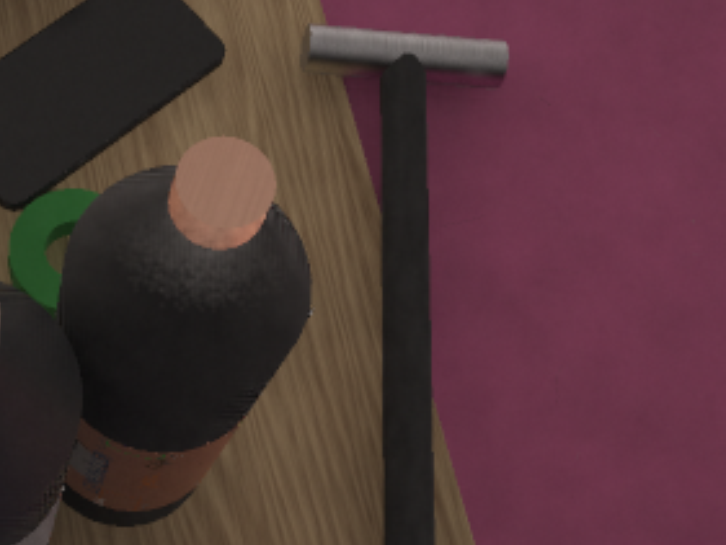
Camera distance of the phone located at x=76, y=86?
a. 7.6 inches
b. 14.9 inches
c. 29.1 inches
c
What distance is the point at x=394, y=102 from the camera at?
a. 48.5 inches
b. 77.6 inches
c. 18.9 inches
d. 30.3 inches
d
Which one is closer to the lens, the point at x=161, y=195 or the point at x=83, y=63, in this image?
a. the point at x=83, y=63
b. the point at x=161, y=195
b
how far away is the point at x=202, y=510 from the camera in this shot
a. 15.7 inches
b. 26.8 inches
b
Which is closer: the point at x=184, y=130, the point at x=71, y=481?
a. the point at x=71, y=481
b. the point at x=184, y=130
a
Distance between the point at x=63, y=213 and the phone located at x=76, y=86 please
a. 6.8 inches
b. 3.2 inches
b
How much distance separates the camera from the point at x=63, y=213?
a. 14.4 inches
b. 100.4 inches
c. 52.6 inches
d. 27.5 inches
d
